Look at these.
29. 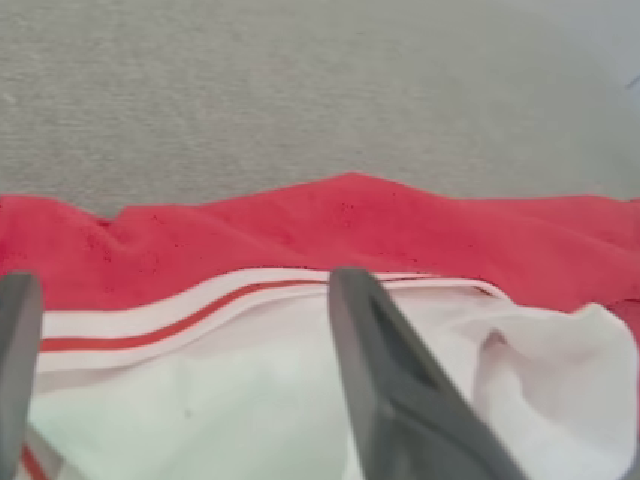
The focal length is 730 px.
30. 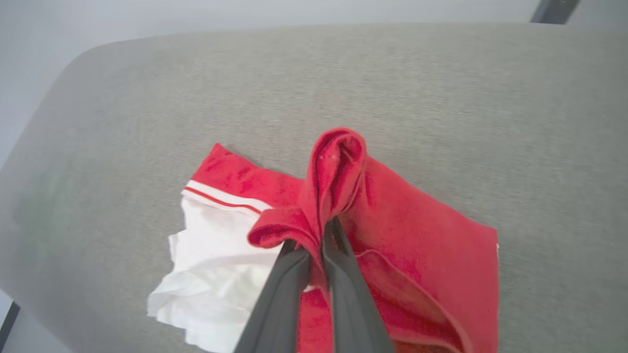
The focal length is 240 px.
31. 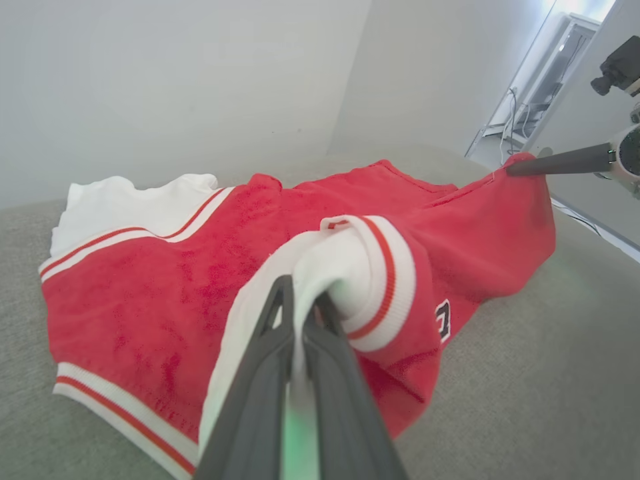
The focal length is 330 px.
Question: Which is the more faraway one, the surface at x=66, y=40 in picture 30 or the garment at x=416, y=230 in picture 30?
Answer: surface at x=66, y=40 in picture 30

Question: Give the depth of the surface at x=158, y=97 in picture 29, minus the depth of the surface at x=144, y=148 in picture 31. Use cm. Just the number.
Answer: -19.4

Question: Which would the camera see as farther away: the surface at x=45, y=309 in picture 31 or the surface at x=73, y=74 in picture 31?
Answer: surface at x=73, y=74 in picture 31

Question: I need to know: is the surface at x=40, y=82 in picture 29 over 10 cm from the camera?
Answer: yes

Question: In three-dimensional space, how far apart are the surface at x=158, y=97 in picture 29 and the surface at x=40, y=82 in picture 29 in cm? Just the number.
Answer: 4.6

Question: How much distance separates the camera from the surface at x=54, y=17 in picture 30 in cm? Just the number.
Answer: 69.4

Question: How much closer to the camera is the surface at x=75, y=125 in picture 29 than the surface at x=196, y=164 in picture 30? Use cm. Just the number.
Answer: 4.6

